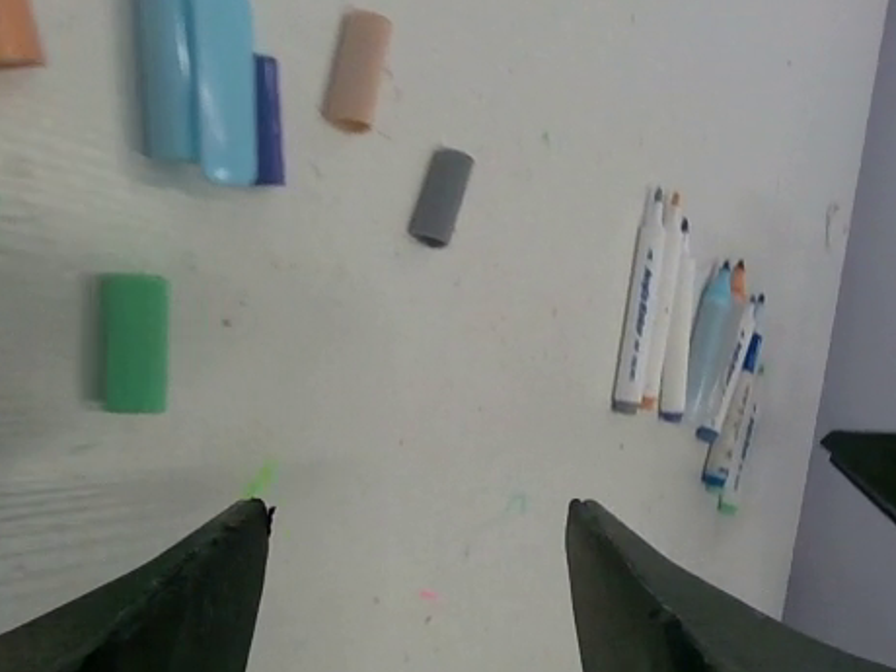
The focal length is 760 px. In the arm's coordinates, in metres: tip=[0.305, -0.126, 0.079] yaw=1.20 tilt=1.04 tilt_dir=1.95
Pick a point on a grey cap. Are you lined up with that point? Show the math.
Grey cap: pixel (443, 195)
Going straight down, the gripper lands at: (205, 438)
Offset right in the image ≈ 0.085 m
Offset up in the image ≈ 0.061 m
Image right, in the arm's axes = (cos(yaw), sin(yaw)) = (cos(1.20), sin(1.20)) = (0.362, 0.932)
Image up, in the arm's axes = (-sin(yaw), cos(yaw)) = (-0.932, 0.362)
Move = offset right × image right + offset up × image up = 0.085 × (0.362, 0.932) + 0.061 × (-0.932, 0.362) = (-0.026, 0.101) m
Target = tip + move = (0.305, -0.126) + (-0.026, 0.101) = (0.279, -0.025) m
Length of the move = √((-0.026)² + 0.101²) = 0.104 m
Lined up (within 0.02 m)? 0.104 ≥ 0.02, so no
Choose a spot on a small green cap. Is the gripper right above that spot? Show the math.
Small green cap: pixel (133, 341)
Going straight down, the gripper lands at: (205, 438)
Offset right in the image ≈ -0.022 m
Offset up in the image ≈ 0.028 m
Image right, in the arm's axes = (cos(yaw), sin(yaw)) = (cos(1.20), sin(1.20)) = (0.362, 0.932)
Image up, in the arm's axes = (-sin(yaw), cos(yaw)) = (-0.932, 0.362)
Move = offset right × image right + offset up × image up = -0.022 × (0.362, 0.932) + 0.028 × (-0.932, 0.362) = (-0.034, -0.010) m
Target = tip + move = (0.305, -0.126) + (-0.034, -0.010) = (0.271, -0.136) m
Length of the move = √((-0.034)² + (-0.010)²) = 0.035 m
Lined up (within 0.02 m)? 0.035 ≥ 0.02, so no
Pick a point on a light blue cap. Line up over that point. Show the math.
Light blue cap: pixel (193, 73)
Going straight down, the gripper lands at: (205, 438)
Offset right in the image ≈ -0.008 m
Offset up in the image ≈ 0.084 m
Image right, in the arm's axes = (cos(yaw), sin(yaw)) = (cos(1.20), sin(1.20)) = (0.362, 0.932)
Image up, in the arm's axes = (-sin(yaw), cos(yaw)) = (-0.932, 0.362)
Move = offset right × image right + offset up × image up = -0.008 × (0.362, 0.932) + 0.084 × (-0.932, 0.362) = (-0.081, 0.023) m
Target = tip + move = (0.305, -0.126) + (-0.081, 0.023) = (0.224, -0.103) m
Length of the move = √((-0.081)² + 0.023²) = 0.084 m
Already lined up (within 0.02 m)? 0.084 ≥ 0.02, so no
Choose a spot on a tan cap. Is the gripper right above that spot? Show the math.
Tan cap: pixel (355, 69)
Going straight down, the gripper lands at: (205, 438)
Offset right in the image ≈ 0.048 m
Offset up in the image ≈ 0.094 m
Image right, in the arm's axes = (cos(yaw), sin(yaw)) = (cos(1.20), sin(1.20)) = (0.362, 0.932)
Image up, in the arm's axes = (-sin(yaw), cos(yaw)) = (-0.932, 0.362)
Move = offset right × image right + offset up × image up = 0.048 × (0.362, 0.932) + 0.094 × (-0.932, 0.362) = (-0.070, 0.079) m
Target = tip + move = (0.305, -0.126) + (-0.070, 0.079) = (0.235, -0.047) m
Length of the move = √((-0.070)² + 0.079²) = 0.106 m
Lined up (within 0.02 m)? 0.106 ≥ 0.02, so no
